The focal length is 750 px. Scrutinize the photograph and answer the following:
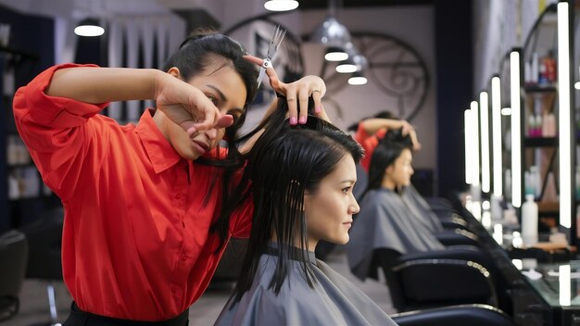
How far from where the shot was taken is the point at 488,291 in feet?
9.43

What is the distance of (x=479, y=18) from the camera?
8039 millimetres

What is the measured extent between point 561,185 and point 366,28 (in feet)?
26.6

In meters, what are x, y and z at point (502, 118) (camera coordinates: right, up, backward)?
(1.29, 0.27, -4.57)

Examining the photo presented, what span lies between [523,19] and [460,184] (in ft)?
16.7

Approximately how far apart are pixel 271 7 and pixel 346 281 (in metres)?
3.28

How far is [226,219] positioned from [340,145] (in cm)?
24

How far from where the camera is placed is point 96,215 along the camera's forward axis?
1.25 m

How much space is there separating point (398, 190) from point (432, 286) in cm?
117

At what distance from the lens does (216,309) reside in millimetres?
2285

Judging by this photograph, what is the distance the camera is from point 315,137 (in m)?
1.31

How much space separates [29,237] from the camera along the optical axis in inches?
163

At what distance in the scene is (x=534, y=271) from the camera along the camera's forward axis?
2027 millimetres

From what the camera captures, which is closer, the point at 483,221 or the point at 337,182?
the point at 337,182

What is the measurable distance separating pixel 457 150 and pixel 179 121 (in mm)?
8597

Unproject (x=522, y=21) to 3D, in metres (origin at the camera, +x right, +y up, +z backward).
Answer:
(1.35, 0.82, -4.38)

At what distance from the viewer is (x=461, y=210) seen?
227 inches

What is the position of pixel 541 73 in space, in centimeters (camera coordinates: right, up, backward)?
(118, 42, -352)

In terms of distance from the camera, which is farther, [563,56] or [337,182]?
[563,56]

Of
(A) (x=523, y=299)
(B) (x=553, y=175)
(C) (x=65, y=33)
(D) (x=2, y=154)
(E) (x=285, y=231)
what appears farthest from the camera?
(C) (x=65, y=33)

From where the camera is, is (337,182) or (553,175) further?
(553,175)

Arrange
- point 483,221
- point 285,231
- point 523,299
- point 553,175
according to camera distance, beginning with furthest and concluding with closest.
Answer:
point 483,221 > point 553,175 > point 523,299 > point 285,231

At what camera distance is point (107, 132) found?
1264 millimetres
